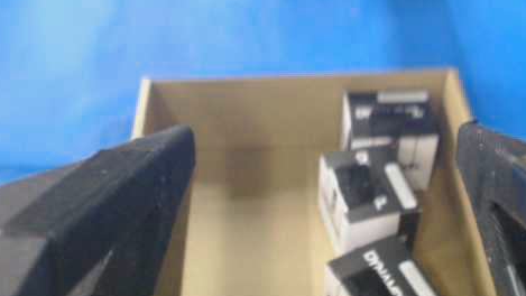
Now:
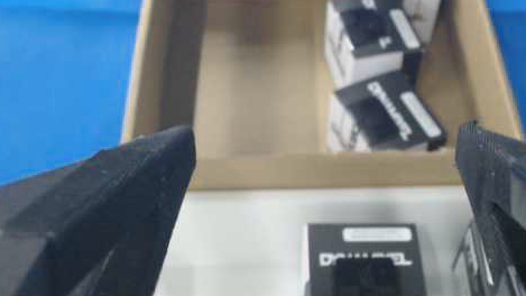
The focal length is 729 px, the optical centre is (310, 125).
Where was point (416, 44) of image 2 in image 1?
[413, 203]
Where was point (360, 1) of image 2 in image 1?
[353, 156]
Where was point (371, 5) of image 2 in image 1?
[365, 160]
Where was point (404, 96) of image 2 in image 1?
[402, 266]
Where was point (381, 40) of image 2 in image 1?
[377, 201]
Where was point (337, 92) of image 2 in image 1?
[331, 262]
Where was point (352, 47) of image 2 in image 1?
[346, 209]
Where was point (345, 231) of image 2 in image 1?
out of view
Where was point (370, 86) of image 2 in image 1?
[366, 256]
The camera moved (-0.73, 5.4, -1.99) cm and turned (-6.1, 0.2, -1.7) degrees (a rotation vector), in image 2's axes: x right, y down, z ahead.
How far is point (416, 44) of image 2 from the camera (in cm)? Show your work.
Match in image 1: (413, 203)
Lens distortion: small
Without the rotation = (413, 203) rotated by (6.1, -0.2, 1.7) degrees = (409, 128)
Shift in y = 128 - 44 = 84 px
Pixels from centre = 128 - 125 = 3 px
Depth = (focal length × move down - pixels from centre × move ahead) / shift = (729 × 5.4 - 3 × (-1.99)) / 84 = (3936.6 - (-5.97)) / 84 = 3942.57 / 84 = 46.9 cm
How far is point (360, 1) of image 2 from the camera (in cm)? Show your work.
Match in image 1: (353, 156)
Lens distortion: small
Without the rotation = (353, 156) rotated by (6.1, -0.2, 1.7) degrees = (351, 80)
Shift in y = 80 - 1 = 79 px
Pixels from centre = 80 - 125 = -45 px
Depth = (focal length × move down - pixels from centre × move ahead) / shift = (729 × 5.4 - (-45) × (-1.99)) / 79 = (3936.6 - 89.55) / 79 = 3847.05 / 79 = 48.7 cm
